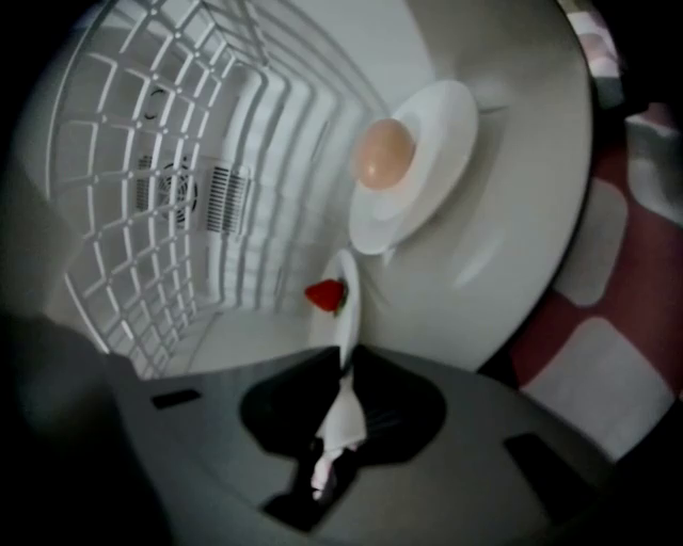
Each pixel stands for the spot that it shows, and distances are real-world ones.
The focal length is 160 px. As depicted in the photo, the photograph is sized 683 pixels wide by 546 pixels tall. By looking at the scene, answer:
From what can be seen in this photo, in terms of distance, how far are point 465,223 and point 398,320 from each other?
64mm

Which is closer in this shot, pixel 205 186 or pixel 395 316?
pixel 395 316

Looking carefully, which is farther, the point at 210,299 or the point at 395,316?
the point at 210,299

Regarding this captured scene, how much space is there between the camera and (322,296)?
151 millimetres

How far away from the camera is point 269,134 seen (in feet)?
0.49

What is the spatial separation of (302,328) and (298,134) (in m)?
0.29

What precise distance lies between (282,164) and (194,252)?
18.5 cm

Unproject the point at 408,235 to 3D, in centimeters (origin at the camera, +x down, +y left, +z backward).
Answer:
(-1.8, -3.3, -7.9)

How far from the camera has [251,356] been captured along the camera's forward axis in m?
0.19

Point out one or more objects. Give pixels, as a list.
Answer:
- white plate (353,294)
- white fridge (212,127)
- wire shelf (149,139)

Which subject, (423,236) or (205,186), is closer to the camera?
(423,236)

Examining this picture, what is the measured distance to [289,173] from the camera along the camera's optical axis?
177 millimetres

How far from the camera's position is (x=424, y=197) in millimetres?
77

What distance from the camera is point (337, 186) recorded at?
0.20 m

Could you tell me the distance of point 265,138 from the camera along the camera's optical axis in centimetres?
15.0

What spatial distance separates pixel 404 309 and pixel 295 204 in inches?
7.18

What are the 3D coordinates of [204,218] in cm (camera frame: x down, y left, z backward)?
(-7.1, 19.4, -17.6)

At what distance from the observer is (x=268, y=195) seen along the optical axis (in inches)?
7.26
